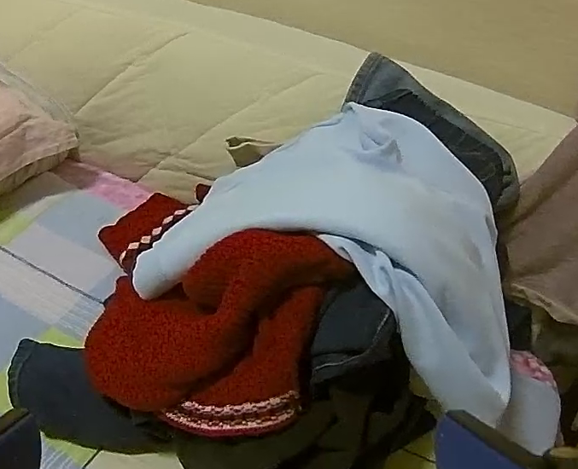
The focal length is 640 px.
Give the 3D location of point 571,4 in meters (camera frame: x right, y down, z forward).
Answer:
(0.424, -0.343, 0.837)

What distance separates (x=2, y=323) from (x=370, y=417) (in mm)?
504

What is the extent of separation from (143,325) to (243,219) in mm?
157

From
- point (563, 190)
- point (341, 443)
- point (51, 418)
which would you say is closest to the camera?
point (341, 443)

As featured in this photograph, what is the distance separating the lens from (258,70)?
37.42 inches

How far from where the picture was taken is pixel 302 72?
0.94 metres

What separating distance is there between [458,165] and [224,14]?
483 millimetres

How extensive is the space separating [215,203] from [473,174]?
317 millimetres

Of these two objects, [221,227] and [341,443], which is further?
[221,227]

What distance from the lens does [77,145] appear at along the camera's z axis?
1.04 metres

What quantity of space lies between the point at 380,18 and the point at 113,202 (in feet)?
1.72

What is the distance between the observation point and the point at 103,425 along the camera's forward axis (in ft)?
2.14

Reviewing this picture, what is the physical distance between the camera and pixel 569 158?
77.3 centimetres

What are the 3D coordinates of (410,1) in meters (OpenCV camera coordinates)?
(0.194, -0.367, 0.944)

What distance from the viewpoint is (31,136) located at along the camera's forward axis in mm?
880

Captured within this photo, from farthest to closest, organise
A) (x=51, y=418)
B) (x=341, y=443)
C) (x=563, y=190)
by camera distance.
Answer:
(x=563, y=190)
(x=51, y=418)
(x=341, y=443)

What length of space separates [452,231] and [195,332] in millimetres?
290

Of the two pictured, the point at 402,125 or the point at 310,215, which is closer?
the point at 310,215

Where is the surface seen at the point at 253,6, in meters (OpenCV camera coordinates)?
(-0.056, -0.398, 1.058)

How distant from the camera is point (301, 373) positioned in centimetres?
57.6

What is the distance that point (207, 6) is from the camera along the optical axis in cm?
102.9

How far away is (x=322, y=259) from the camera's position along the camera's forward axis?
1.917 feet

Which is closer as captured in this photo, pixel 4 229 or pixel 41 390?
pixel 41 390
